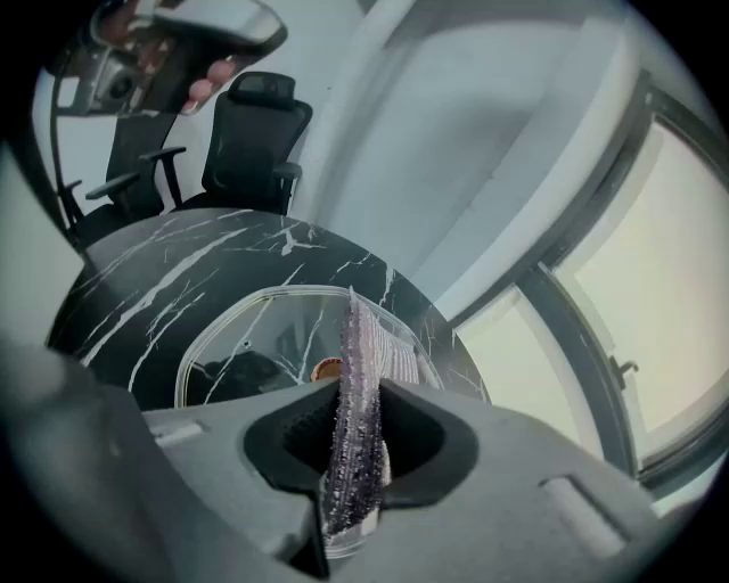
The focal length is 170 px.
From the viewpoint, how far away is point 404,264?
1.568 feet

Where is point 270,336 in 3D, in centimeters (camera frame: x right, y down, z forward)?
(-10.8, 5.1, 17.6)

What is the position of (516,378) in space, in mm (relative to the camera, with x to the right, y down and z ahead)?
(524, 303, 446)

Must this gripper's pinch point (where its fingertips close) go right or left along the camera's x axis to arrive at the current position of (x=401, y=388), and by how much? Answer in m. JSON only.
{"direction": "right", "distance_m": 0.026}

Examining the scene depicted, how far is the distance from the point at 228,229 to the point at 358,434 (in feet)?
1.16

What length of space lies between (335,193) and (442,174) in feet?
2.29

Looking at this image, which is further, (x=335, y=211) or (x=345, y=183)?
(x=335, y=211)

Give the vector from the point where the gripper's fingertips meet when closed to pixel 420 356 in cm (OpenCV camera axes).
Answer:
(9.3, 5.0, 14.7)

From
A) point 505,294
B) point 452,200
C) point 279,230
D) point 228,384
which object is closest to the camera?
point 228,384

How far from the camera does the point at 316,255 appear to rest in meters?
0.31

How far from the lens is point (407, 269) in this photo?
0.47 m

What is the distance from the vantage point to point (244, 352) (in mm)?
150

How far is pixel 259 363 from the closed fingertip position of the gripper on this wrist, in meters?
0.11

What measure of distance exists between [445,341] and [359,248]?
27.5 cm

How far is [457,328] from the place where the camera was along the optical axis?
580 millimetres

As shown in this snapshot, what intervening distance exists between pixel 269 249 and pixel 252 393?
0.727ft

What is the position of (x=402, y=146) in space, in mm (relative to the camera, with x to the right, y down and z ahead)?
(120, -478, 458)

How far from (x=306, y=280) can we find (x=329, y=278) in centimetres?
4.1

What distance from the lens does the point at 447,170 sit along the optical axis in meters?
0.35

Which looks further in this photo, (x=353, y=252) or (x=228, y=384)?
(x=353, y=252)

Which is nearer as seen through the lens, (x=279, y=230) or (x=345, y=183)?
(x=279, y=230)

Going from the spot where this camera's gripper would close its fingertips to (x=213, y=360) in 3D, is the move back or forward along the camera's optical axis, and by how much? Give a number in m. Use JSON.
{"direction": "forward", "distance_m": 0.023}

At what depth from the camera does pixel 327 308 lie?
0.789 feet

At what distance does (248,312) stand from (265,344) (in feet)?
0.15

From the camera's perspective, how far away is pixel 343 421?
79 millimetres

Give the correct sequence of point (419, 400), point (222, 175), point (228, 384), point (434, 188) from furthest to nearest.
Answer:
point (222, 175) > point (434, 188) > point (228, 384) > point (419, 400)

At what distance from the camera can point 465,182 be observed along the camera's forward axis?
313 mm
